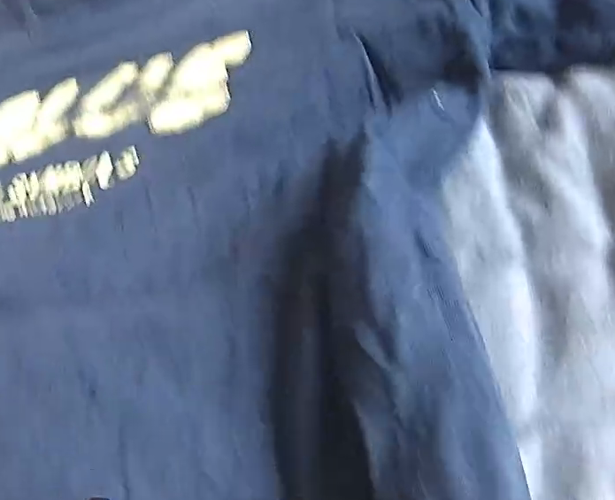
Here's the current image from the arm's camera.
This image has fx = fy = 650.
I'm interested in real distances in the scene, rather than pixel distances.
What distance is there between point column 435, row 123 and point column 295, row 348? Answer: roughly 9.3 centimetres
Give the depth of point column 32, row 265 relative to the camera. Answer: roughly 24.4 centimetres
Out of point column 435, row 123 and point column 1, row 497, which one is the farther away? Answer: point column 435, row 123
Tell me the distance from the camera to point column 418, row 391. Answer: roughly 15.1 centimetres
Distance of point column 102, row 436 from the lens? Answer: roughly 17.5 centimetres
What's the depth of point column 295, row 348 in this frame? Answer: roughly 18.0 centimetres
